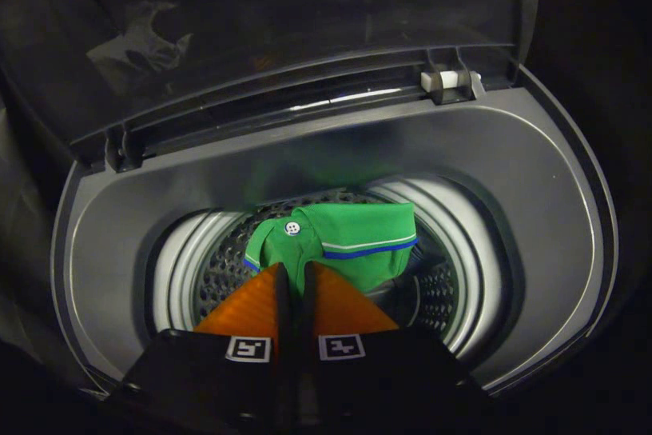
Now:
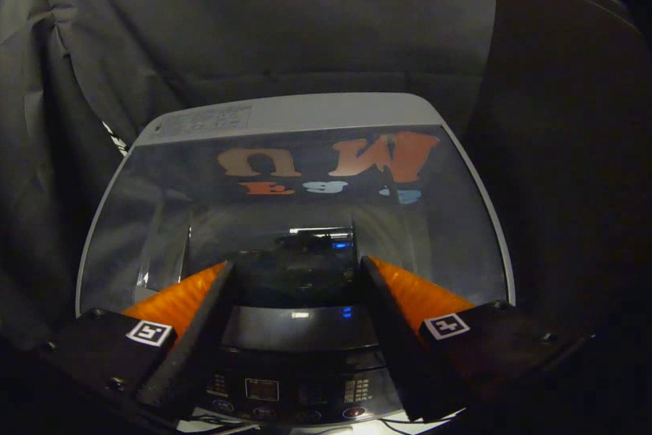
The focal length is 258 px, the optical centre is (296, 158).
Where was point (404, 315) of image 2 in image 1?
on the gripper
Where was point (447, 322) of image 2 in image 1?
on the gripper
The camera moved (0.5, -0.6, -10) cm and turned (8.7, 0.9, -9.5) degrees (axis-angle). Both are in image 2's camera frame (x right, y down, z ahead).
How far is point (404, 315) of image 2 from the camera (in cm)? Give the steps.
In image 1: it moves with the camera, so can't triangulate
Estimated depth ≈ 7.9 cm
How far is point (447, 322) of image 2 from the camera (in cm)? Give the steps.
In image 1: it moves with the camera, so can't triangulate
Estimated depth ≈ 6.2 cm
